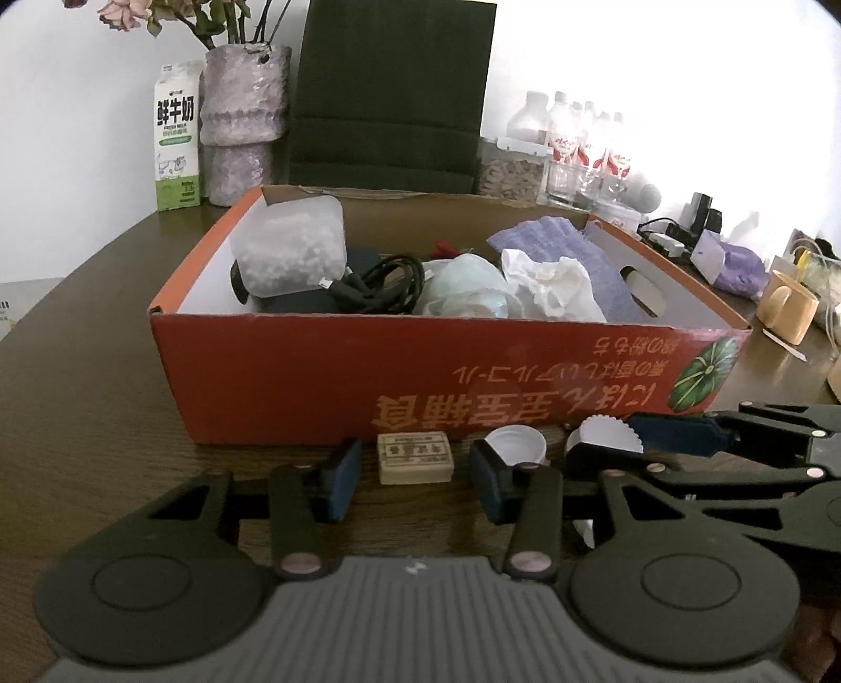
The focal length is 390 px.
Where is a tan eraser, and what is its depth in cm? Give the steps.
Pixel: (414, 456)
Endpoints: (377, 460), (452, 456)
Span in pixels = √((452 − 377)² + (460 − 456)²) = 75 px
Actual span ≈ 3.2 cm
Depth = focal length × actual span / span in pixels = 390 × 3.2 / 75 = 16.6 cm
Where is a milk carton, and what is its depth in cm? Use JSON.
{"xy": [178, 137], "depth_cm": 43.6}
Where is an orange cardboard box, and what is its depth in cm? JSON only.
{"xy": [315, 379], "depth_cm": 14.7}
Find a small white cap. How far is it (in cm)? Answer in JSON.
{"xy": [515, 444], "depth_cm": 17.3}
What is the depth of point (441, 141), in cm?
48.0
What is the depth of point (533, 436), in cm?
17.6
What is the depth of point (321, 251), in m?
0.23
